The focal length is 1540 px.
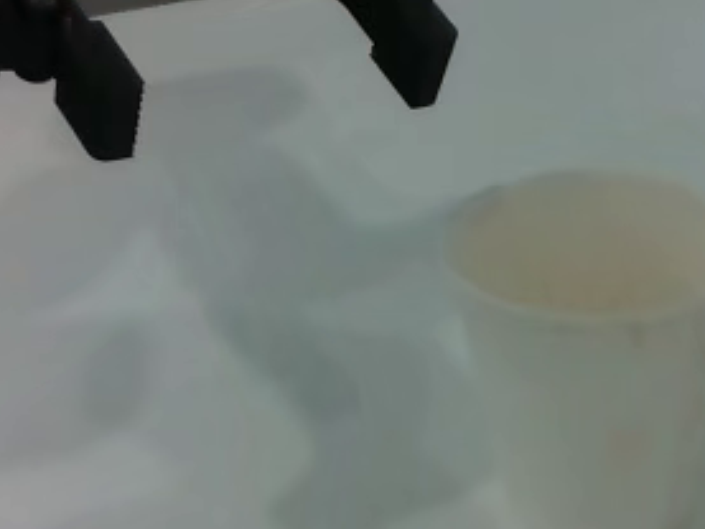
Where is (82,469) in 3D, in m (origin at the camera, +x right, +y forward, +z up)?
(-0.077, 0.456, -0.060)

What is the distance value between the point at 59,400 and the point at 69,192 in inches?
5.37

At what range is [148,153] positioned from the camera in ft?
2.046

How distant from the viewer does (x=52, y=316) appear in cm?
52.9

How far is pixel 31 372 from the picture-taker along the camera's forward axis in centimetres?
50.2

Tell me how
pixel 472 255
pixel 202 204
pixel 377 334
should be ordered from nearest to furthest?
pixel 472 255, pixel 377 334, pixel 202 204

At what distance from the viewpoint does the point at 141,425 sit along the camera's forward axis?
18.50 inches

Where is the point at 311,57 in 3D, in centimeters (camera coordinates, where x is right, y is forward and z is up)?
(-1.7, 68.7, 9.0)

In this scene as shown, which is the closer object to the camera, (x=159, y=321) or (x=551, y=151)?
(x=159, y=321)

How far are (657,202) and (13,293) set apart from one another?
245mm

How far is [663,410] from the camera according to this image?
365mm

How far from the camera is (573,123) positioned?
0.610 meters

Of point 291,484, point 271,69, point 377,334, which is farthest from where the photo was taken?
point 271,69

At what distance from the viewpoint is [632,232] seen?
396mm

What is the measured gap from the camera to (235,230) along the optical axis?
1.854 feet

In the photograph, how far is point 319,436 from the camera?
45.6 cm

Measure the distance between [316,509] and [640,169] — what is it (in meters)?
0.213

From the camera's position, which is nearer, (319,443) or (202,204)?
(319,443)

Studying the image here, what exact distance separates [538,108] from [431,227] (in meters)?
0.099

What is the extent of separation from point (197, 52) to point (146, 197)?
0.131 metres

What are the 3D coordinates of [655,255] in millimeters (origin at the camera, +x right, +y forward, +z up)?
(78, 392, 3)

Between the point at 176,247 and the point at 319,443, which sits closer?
the point at 319,443

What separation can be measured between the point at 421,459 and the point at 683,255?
0.104 m
